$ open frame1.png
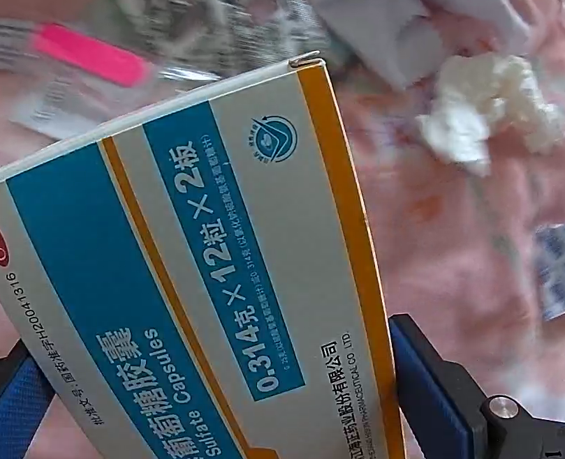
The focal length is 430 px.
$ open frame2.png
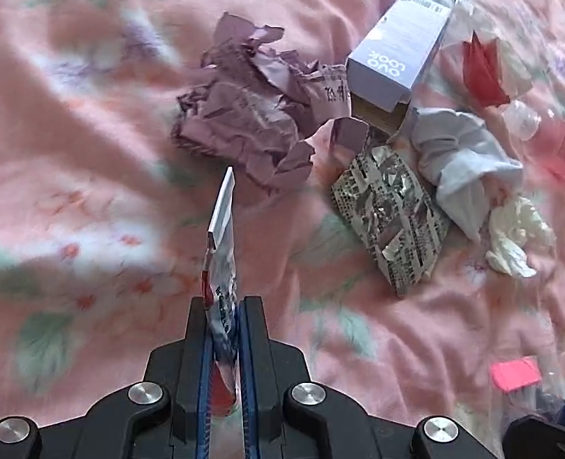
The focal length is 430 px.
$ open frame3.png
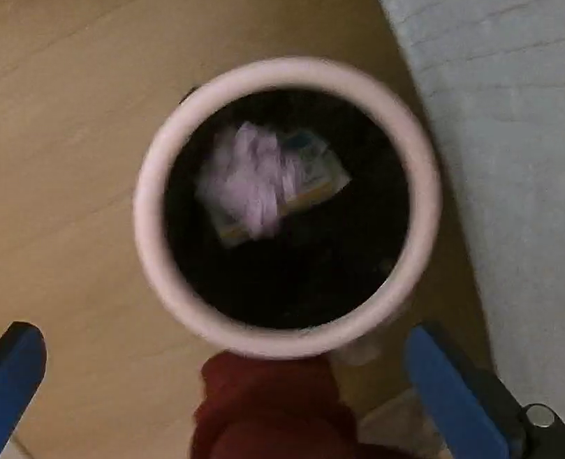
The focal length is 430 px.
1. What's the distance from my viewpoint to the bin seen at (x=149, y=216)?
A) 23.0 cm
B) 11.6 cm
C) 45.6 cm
A
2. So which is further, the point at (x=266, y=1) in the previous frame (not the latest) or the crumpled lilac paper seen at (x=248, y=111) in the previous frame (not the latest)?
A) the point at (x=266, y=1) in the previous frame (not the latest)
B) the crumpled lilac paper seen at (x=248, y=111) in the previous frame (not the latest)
A
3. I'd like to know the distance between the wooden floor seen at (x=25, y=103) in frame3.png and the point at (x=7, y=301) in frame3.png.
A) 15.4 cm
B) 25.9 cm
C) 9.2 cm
B
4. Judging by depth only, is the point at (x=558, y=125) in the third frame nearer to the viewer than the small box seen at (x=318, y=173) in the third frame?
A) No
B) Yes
B
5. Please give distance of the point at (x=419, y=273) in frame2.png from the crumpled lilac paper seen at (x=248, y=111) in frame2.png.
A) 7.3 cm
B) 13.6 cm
B
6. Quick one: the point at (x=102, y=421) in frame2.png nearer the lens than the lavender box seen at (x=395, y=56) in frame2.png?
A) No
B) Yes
B
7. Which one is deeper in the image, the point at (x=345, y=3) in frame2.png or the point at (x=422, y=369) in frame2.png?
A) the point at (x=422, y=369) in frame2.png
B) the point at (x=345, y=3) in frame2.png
B
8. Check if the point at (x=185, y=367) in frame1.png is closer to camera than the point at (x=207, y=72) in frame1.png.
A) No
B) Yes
B
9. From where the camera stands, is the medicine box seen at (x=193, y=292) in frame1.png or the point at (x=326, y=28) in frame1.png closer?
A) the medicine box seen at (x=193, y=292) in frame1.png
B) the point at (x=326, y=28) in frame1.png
A
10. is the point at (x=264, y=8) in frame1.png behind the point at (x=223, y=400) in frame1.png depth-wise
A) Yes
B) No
A
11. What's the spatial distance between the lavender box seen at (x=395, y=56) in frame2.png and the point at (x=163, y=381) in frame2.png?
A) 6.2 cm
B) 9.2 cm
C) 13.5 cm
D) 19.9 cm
D
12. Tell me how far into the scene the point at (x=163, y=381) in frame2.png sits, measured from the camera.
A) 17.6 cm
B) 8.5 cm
B
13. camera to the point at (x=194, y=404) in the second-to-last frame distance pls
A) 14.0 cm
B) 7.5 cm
B
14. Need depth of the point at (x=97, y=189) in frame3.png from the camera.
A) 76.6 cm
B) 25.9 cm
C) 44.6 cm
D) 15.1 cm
C
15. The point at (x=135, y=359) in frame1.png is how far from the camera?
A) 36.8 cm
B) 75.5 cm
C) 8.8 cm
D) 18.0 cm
C
